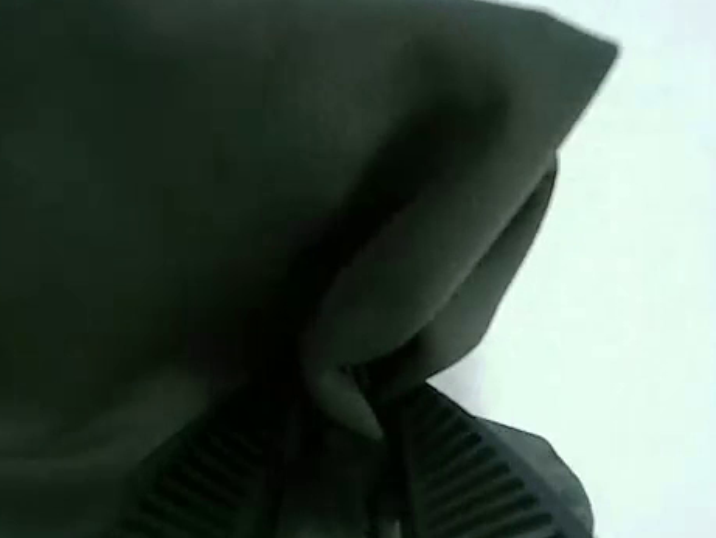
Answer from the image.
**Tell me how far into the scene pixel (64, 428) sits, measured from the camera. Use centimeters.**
14.2 centimeters.

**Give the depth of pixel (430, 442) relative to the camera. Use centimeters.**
10.8 centimeters.

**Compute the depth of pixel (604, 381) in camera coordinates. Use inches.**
7.2 inches.

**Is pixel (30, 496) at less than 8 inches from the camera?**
Yes.

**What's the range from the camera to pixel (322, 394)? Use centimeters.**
12.3 centimeters.

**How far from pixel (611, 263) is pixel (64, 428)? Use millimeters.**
132 millimeters.

